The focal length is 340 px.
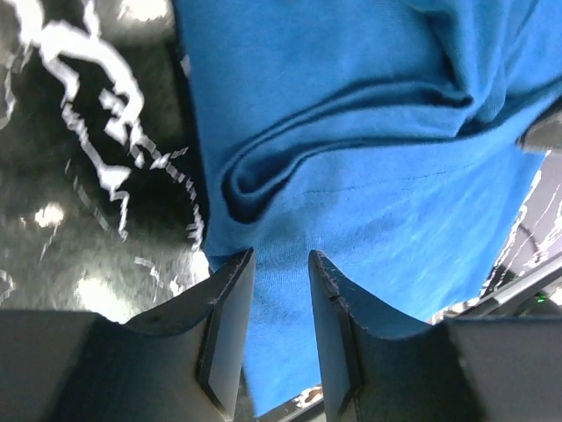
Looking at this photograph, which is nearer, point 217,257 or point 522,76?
point 217,257

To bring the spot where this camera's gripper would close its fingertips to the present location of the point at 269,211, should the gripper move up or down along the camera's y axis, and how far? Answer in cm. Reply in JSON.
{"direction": "up", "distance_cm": 2.0}

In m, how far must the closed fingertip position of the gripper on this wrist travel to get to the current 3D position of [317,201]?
0.030

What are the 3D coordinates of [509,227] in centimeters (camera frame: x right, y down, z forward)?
(17.7, 1.0, 26.4)

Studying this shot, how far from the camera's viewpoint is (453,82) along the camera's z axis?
0.485 feet

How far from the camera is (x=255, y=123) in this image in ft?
0.377

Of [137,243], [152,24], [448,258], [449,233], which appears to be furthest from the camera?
[448,258]

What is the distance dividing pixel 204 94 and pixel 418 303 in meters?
0.222

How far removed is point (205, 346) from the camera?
7.7 cm

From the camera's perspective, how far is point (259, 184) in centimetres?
12.8

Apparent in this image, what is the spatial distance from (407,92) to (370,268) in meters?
0.097

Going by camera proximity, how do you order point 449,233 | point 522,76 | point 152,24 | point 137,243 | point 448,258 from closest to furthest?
point 152,24, point 137,243, point 522,76, point 449,233, point 448,258

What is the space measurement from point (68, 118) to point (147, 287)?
0.235 feet

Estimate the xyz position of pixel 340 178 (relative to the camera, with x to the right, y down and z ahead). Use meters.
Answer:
(0.024, -0.015, 0.142)

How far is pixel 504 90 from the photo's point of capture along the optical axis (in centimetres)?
16.1

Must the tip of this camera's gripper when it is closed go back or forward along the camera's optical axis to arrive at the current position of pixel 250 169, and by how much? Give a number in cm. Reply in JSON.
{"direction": "back", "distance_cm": 2.6}

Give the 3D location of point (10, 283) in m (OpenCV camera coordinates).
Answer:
(-0.087, 0.022, 0.109)

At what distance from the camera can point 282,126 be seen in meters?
0.120

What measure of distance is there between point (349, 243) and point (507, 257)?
0.260 m

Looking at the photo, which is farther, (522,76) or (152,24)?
(522,76)

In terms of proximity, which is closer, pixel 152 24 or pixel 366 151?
pixel 152 24

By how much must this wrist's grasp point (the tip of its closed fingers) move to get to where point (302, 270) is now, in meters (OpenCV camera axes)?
(0.011, 0.007, 0.014)

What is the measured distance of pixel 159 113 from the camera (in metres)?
0.102

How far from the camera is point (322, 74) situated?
11.8 centimetres

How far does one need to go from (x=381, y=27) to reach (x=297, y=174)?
60 millimetres

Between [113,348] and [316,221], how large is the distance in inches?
4.49

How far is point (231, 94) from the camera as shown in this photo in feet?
0.347
